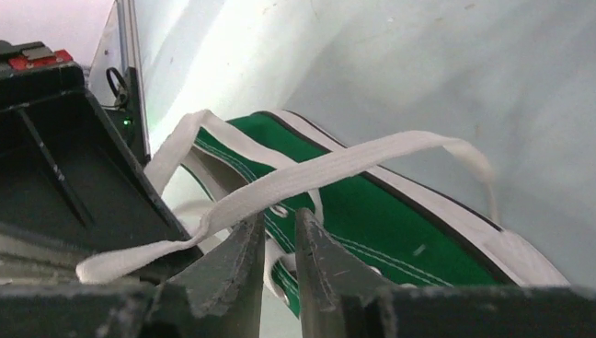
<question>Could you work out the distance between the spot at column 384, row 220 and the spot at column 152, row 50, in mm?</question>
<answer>Approximately 450 mm.</answer>
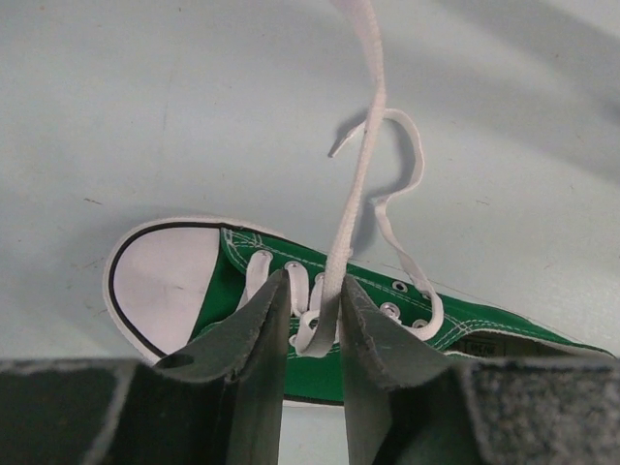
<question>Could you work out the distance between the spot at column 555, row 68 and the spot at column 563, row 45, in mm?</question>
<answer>Approximately 26 mm.</answer>
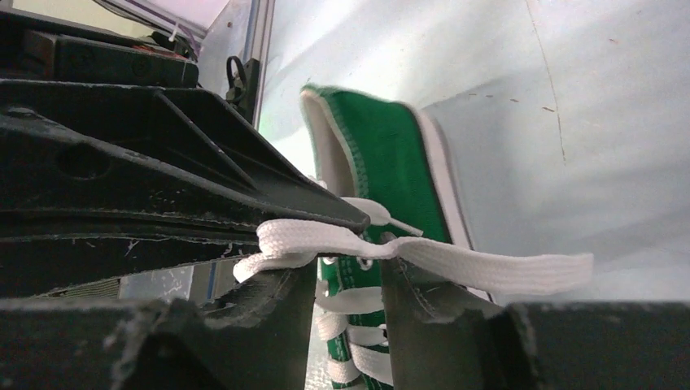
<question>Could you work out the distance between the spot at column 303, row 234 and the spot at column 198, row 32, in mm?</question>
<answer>Approximately 748 mm.</answer>
